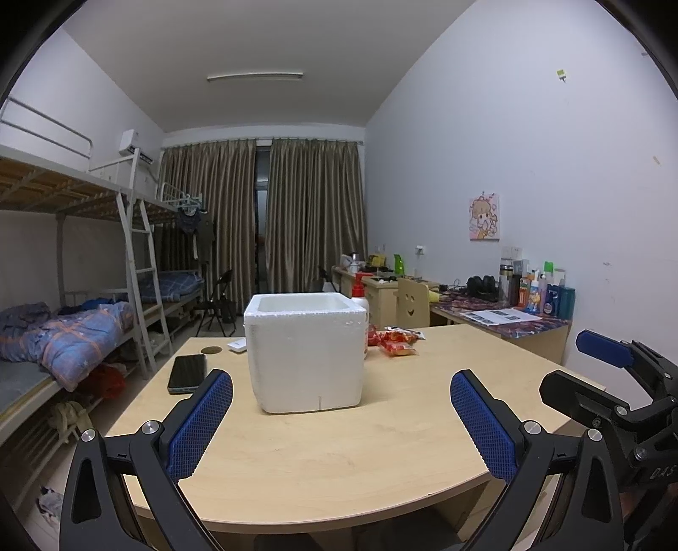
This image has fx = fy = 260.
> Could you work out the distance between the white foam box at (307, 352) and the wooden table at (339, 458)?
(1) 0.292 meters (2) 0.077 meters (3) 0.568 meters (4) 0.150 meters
4
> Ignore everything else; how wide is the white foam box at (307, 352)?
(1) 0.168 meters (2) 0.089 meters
1
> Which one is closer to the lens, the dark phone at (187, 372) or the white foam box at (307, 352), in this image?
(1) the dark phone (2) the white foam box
2
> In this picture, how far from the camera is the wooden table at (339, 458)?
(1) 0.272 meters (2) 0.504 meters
1
